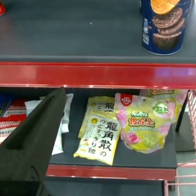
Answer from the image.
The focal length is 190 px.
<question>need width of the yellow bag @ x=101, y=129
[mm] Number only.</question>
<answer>120</answer>
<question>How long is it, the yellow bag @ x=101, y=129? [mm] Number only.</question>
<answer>172</answer>
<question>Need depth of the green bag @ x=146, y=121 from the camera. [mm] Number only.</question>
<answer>548</answer>
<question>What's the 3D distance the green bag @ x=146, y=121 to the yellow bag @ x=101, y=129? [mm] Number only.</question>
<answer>183</answer>
